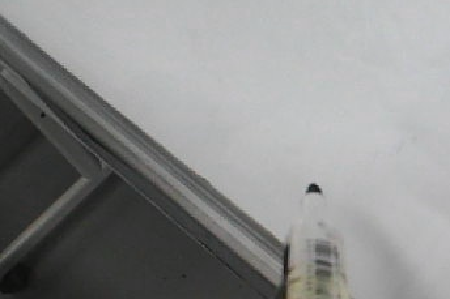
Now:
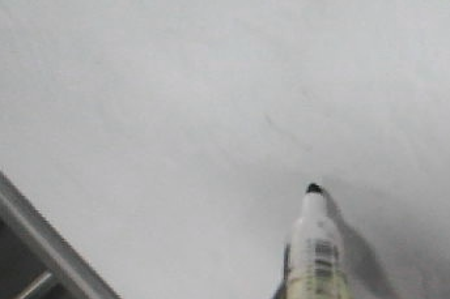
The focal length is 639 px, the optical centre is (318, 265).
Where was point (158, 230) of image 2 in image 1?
[143, 23]
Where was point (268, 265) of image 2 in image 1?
[239, 24]
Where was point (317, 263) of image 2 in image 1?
moved
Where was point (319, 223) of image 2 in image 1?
moved
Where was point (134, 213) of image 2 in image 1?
[120, 13]
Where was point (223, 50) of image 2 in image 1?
out of view
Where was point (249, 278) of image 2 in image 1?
[223, 44]
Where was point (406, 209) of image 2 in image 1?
out of view
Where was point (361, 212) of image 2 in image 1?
out of view
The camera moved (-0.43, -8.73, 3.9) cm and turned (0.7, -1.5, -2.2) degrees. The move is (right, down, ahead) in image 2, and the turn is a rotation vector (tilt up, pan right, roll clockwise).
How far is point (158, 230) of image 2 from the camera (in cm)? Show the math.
Match in image 1: (143, 23)
Lens distortion: small
With the camera's turn undone = (143, 23) rotated by (-0.7, 1.5, 2.2) degrees = (171, 27)
Shift in y = 27 - 230 = -203 px
Pixels from centre = 27 - 265 = -238 px
Depth = (focal length * move down - pixels from centre * move ahead) / shift = (639 * (-8.73) - (-238) * 3.9) / (-203) = (-5578.47 - (-928.2)) / (-203) = -4650.27 / (-203) = 22.9 cm
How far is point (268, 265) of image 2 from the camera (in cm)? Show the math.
Match in image 1: (239, 24)
Lens distortion: small
With the camera's turn undone = (239, 24) rotated by (-0.7, 1.5, 2.2) degrees = (265, 31)
Shift in y = 31 - 265 = -234 px
Pixels from centre = 31 - 265 = -234 px
Depth = (focal length * move down - pixels from centre * move ahead) / shift = (639 * (-8.73) - (-234) * 3.9) / (-234) = (-5578.47 - (-912.6)) / (-234) = -4665.87 / (-234) = 19.9 cm
